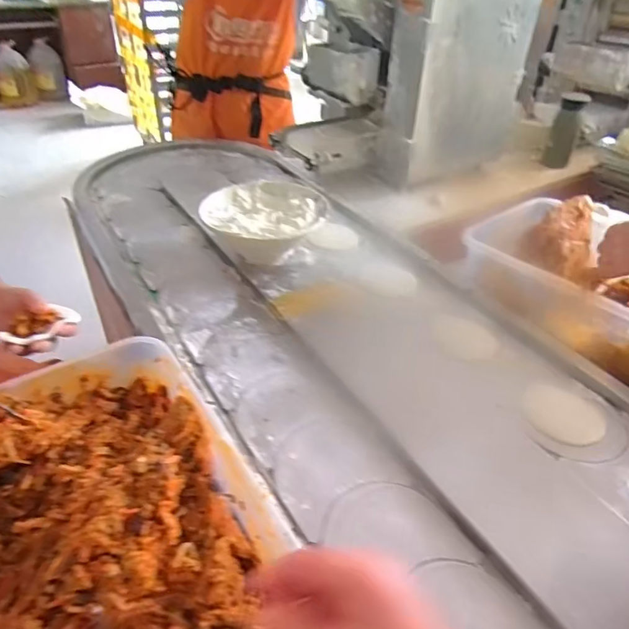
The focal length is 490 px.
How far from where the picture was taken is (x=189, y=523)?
17.48 inches

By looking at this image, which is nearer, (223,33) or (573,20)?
(223,33)

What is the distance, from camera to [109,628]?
0.371 metres

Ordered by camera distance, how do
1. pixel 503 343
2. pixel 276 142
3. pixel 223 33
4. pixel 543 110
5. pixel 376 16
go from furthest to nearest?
pixel 543 110 > pixel 223 33 > pixel 276 142 > pixel 376 16 > pixel 503 343

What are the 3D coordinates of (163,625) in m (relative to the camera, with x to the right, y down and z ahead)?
(-0.117, 0.241, 0.380)

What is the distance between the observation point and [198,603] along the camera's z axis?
0.388m

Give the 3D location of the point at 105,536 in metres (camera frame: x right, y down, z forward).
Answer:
(-0.165, 0.175, 0.387)

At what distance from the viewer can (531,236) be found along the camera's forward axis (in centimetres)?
77.2

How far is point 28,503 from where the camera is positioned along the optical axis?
484 mm

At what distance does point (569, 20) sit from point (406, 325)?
134.6cm

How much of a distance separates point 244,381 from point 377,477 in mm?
223

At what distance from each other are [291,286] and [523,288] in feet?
1.209

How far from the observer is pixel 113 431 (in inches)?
20.81

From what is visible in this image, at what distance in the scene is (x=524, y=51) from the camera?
1.092m

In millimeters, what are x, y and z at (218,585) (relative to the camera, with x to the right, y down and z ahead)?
(-75, 212, 384)

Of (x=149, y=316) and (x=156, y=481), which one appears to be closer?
(x=156, y=481)

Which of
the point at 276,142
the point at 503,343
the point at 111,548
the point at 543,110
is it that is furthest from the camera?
the point at 543,110

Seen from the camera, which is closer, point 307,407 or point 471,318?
point 307,407

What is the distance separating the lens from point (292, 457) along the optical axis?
57.1 cm

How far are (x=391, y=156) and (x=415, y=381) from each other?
0.628 m

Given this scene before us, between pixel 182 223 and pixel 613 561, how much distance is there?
36.44 inches

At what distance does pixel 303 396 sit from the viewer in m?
0.657

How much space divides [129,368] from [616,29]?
172.4cm
